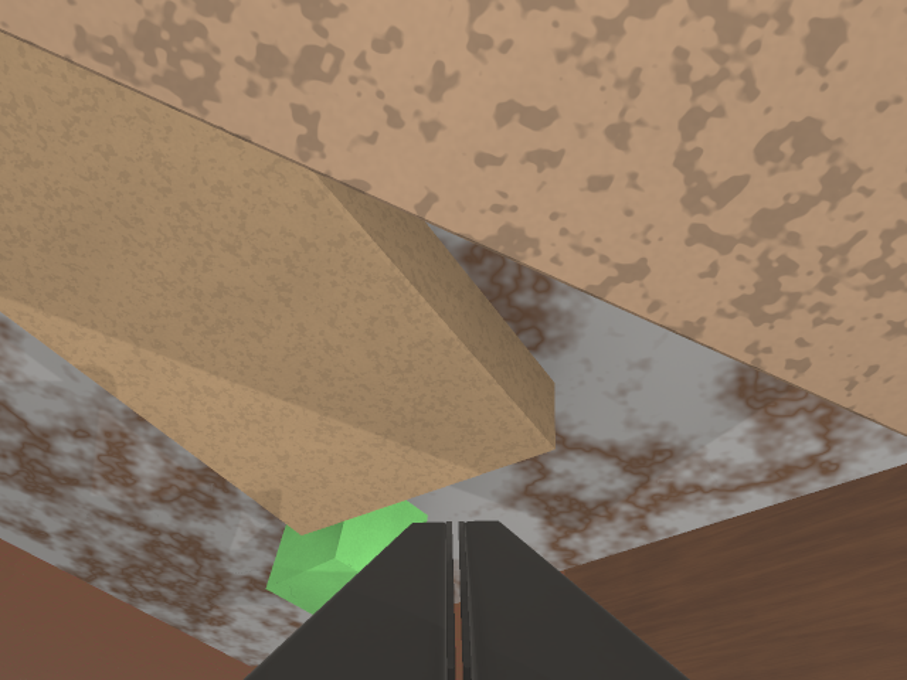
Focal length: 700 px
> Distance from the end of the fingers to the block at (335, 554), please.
roughly 118 millimeters
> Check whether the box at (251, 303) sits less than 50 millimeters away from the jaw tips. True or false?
false
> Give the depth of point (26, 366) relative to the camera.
roughly 223 millimeters
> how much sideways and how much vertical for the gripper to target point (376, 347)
left 18 millimeters, up 10 millimeters
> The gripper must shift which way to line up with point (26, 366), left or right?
left
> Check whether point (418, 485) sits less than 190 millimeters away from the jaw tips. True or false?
true
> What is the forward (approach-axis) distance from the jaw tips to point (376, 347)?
roughly 65 millimeters
